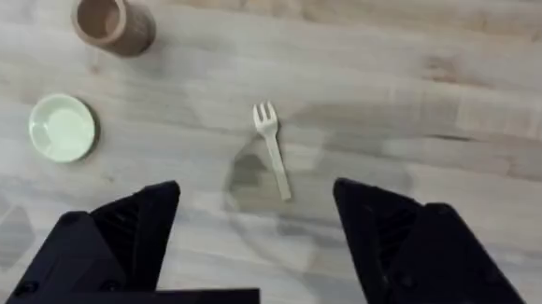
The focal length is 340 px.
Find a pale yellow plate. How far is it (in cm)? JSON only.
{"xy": [61, 120], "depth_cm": 40.1}
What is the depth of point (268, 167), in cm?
39.1
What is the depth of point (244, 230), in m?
0.400
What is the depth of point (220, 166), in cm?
39.5
